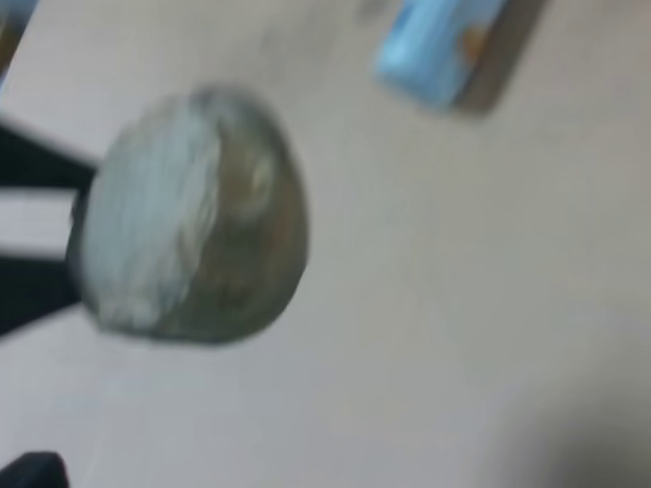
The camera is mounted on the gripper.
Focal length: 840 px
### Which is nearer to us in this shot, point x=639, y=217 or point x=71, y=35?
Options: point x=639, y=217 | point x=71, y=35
point x=639, y=217

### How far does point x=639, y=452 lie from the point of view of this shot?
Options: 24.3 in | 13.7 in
13.7 in

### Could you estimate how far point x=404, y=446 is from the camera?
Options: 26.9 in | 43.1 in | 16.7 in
16.7 in

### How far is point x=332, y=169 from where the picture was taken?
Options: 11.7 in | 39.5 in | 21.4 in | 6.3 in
21.4 in

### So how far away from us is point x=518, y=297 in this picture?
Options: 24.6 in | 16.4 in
16.4 in

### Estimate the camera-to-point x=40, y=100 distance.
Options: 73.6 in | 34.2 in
34.2 in

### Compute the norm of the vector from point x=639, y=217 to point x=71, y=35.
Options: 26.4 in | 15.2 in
26.4 in

